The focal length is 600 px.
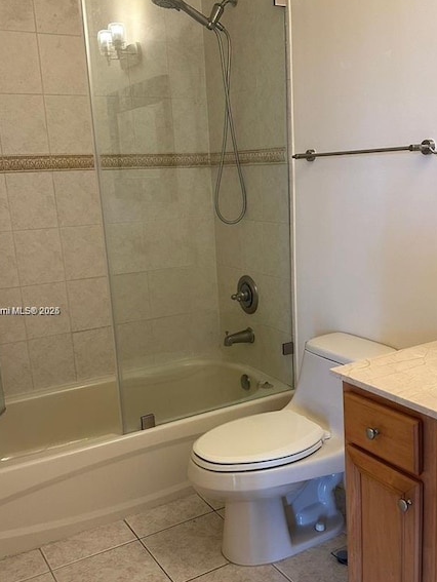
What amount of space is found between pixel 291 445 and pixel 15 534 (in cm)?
111

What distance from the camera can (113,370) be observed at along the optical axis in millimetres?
3122

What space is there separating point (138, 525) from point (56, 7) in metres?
2.29

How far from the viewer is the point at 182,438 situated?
2.53m

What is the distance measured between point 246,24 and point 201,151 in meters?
0.56

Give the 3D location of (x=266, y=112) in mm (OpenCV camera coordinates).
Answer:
(208, -768, 2585)

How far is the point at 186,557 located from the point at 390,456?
1062 millimetres

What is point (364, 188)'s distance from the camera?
214 cm

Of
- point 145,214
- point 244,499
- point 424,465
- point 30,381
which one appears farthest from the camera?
point 30,381

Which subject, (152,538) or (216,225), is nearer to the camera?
(152,538)

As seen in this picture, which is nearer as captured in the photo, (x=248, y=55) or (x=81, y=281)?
(x=248, y=55)

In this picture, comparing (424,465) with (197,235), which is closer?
(424,465)

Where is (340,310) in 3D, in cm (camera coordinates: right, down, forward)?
(49, 8, 238)

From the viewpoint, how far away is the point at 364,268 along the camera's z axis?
2202 millimetres

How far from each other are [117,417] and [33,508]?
2.35 feet

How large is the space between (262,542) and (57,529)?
2.68 feet

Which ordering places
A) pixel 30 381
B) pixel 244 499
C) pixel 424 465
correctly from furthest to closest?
pixel 30 381 > pixel 244 499 > pixel 424 465

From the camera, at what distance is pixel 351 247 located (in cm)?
226

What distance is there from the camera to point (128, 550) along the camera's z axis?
221cm

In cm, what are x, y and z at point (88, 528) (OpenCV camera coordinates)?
(-51, 94, 237)

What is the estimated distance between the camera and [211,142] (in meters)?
2.64

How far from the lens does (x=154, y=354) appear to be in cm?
260

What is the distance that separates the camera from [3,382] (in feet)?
9.48
